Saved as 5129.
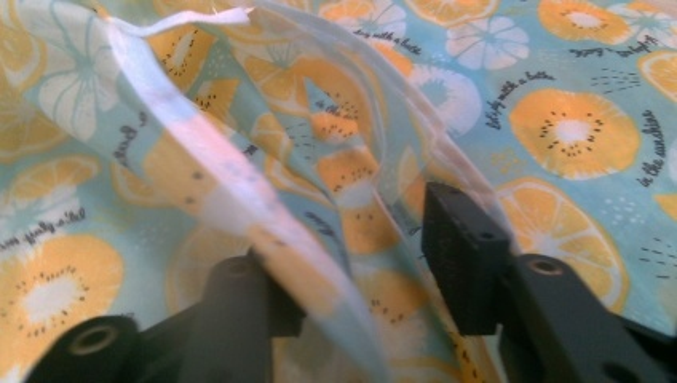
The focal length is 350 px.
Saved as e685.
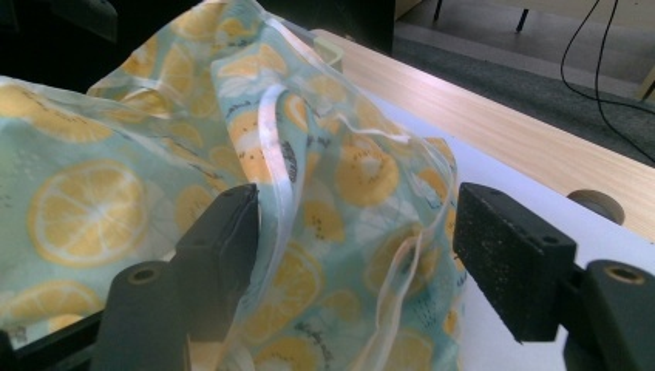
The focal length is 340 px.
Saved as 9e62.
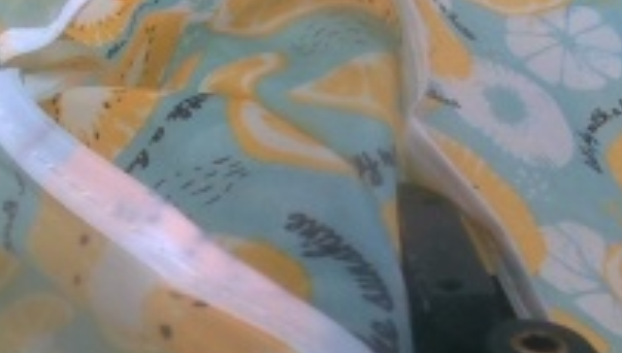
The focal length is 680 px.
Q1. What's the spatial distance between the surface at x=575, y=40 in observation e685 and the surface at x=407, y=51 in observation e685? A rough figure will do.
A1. Best guess: 0.71 meters.

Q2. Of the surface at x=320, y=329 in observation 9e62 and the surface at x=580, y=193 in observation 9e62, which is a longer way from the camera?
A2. It would be the surface at x=580, y=193 in observation 9e62.

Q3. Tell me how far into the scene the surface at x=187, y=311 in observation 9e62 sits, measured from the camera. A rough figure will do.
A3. It's about 0.07 meters away.

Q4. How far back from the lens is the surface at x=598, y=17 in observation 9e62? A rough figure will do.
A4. Depth: 0.25 meters.

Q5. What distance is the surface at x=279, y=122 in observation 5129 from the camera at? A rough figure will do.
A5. 0.13 meters, roughly.

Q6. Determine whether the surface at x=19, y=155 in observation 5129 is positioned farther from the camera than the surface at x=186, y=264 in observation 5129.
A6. yep

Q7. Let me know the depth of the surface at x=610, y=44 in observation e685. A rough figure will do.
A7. Roughly 1.37 meters from the viewpoint.

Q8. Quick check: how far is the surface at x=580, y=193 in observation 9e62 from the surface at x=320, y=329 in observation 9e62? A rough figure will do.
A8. Roughly 0.17 meters.

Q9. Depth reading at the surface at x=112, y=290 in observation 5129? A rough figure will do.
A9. Somewhere near 0.09 meters.

